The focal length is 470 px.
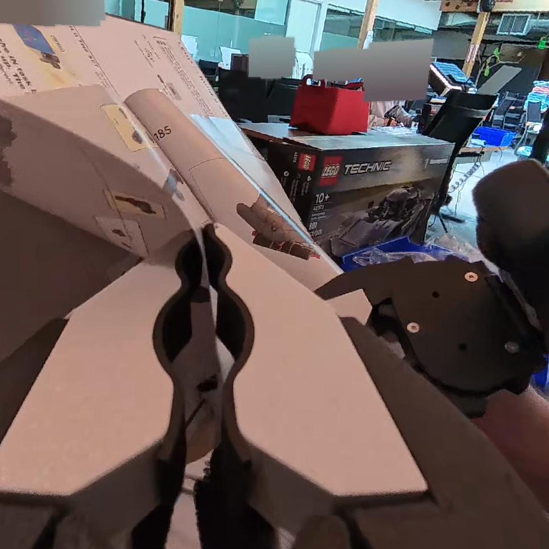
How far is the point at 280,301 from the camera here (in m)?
0.101

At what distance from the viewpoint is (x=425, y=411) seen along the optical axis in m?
0.080

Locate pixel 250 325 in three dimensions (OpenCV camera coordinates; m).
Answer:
(-0.006, 0.010, 0.094)

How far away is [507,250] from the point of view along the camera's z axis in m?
0.179

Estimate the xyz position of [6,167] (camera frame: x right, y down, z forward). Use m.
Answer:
(-0.068, -0.027, 0.108)

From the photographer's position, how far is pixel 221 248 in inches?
4.67

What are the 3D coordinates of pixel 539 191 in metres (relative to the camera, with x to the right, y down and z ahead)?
(0.089, -0.029, 0.178)

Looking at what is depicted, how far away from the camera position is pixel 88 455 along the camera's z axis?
0.065 metres

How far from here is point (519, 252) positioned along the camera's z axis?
0.574 ft

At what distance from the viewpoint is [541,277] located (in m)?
0.185

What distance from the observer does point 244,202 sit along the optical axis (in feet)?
1.052

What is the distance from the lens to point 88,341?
84 millimetres
